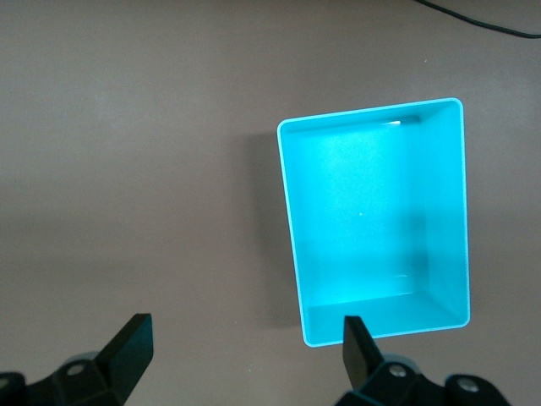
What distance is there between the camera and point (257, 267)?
545mm

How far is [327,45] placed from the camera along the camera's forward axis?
49.0 centimetres

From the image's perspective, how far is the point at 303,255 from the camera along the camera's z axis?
0.539 meters

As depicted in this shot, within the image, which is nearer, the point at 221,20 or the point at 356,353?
the point at 356,353

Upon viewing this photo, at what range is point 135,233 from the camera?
1.754 ft

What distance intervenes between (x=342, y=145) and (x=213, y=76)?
0.739 feet

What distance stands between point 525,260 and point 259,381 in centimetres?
50.1

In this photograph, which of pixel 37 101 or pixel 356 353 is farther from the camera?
pixel 37 101

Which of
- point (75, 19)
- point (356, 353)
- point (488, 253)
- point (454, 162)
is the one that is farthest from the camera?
point (488, 253)

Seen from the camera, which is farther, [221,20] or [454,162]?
[221,20]

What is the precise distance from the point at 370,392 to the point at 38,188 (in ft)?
1.949

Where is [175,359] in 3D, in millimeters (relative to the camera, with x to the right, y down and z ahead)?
(-171, 274, 572)

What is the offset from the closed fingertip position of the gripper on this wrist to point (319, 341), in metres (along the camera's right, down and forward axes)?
(0.076, 0.131, 0.290)

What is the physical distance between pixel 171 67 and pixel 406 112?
0.349 metres

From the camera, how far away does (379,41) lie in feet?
1.607

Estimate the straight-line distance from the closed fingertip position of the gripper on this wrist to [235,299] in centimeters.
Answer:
40.7

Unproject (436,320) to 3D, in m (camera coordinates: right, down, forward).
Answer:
(0.229, 0.162, 0.452)

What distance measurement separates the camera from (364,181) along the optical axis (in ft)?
1.708

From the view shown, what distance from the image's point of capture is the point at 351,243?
0.536m

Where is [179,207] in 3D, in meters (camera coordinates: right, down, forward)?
(-0.150, 0.005, 0.528)

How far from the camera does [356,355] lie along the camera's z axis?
125 mm

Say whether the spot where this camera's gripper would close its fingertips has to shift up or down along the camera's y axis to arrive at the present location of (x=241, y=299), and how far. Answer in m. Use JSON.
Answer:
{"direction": "down", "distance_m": 0.101}

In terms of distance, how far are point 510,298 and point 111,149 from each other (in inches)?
27.91

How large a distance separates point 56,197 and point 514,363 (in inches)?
32.81

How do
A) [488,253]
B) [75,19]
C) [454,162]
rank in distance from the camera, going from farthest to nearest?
1. [488,253]
2. [75,19]
3. [454,162]

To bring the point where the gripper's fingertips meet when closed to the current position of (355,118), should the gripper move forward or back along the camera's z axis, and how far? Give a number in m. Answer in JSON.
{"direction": "forward", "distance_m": 0.287}

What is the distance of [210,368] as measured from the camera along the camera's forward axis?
0.576 metres
